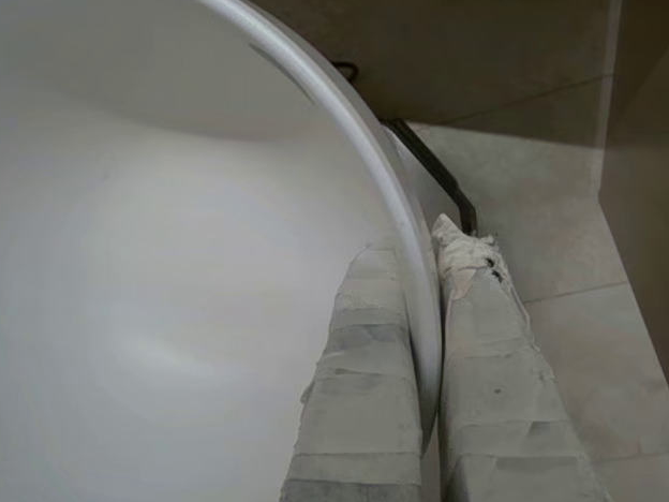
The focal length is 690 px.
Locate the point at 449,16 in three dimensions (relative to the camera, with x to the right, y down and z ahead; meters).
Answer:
(0.184, -0.375, 1.130)

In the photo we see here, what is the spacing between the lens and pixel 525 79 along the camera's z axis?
3.680ft

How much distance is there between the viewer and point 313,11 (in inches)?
46.77

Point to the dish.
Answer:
(50, 280)

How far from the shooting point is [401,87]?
1180mm

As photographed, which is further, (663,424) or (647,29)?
(663,424)

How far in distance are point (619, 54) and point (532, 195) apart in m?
0.269

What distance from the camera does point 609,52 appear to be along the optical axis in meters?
1.075

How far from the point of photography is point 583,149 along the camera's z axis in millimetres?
1124

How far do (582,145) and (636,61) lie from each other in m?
0.291

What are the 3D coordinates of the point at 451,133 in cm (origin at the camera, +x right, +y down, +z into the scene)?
(19.7, -19.6, 117.8)

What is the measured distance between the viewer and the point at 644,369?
1190mm

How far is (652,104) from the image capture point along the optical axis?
2.274 feet

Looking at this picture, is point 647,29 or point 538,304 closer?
point 647,29

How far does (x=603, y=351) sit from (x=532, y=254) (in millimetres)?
220

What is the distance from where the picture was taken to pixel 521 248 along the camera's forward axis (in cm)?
119.3

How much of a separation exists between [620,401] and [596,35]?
635 mm
